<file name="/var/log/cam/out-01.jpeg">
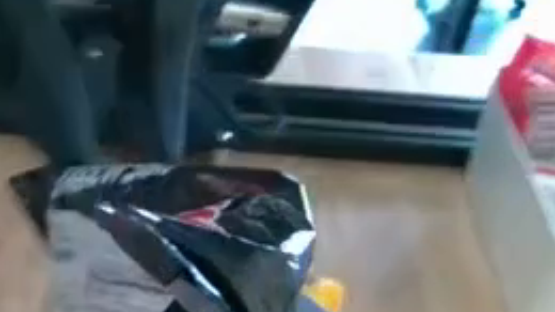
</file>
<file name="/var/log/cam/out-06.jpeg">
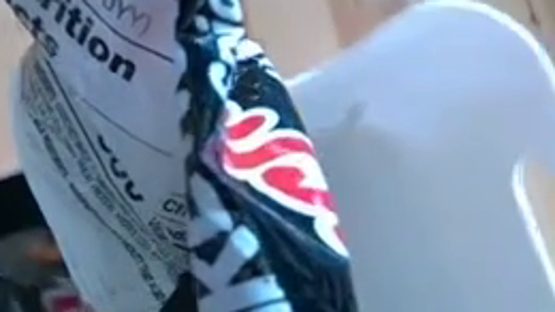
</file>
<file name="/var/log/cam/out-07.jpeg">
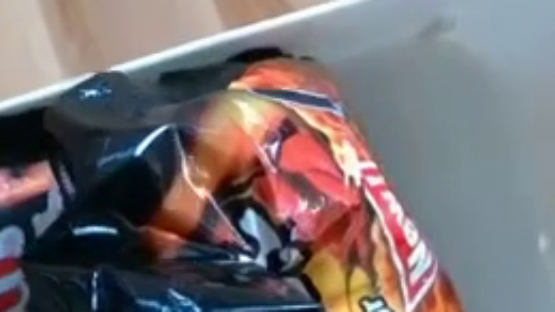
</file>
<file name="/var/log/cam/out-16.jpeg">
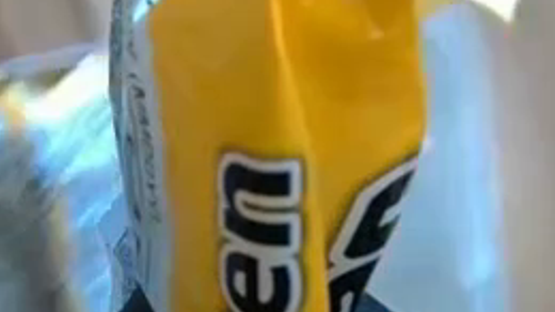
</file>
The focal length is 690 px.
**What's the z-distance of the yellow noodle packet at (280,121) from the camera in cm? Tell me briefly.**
The yellow noodle packet at (280,121) sits about 6.3 cm away.

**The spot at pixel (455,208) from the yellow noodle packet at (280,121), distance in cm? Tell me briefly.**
~24.1 cm

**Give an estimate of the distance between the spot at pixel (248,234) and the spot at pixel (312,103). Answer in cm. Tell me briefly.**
Roughly 1.4 cm.

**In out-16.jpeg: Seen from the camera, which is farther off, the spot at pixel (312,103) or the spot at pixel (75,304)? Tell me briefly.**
the spot at pixel (75,304)

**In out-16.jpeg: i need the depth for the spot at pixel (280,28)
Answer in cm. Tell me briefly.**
About 6.2 cm from the camera.

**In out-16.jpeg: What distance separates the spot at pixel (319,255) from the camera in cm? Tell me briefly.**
6.7 cm.

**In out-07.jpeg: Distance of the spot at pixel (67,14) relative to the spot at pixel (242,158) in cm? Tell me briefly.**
I'd say 9.6 cm.

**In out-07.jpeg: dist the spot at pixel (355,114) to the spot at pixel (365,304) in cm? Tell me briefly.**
It's about 7.8 cm.

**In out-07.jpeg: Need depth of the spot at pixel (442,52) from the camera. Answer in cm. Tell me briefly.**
Estimated at 18.1 cm.

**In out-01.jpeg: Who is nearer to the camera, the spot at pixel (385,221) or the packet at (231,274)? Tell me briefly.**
The closer one is the packet at (231,274).

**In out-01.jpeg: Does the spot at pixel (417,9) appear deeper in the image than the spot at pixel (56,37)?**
Yes.

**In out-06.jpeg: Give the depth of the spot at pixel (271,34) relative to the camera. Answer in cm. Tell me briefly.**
The depth is 24.2 cm.

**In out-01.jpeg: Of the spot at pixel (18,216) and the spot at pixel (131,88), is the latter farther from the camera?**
No.

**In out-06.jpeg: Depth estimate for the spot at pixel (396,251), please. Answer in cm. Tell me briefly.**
Its depth is about 21.8 cm.

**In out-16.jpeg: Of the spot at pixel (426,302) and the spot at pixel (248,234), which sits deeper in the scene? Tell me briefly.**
The spot at pixel (426,302) is farther.

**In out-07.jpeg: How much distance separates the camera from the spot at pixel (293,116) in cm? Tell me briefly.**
I'd estimate 11.4 cm.

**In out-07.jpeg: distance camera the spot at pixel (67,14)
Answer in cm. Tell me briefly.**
Roughly 17.7 cm.

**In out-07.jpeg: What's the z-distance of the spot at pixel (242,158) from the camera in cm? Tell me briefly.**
10.4 cm from the camera.

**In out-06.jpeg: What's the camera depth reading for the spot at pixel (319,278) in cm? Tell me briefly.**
Approximately 6.5 cm.

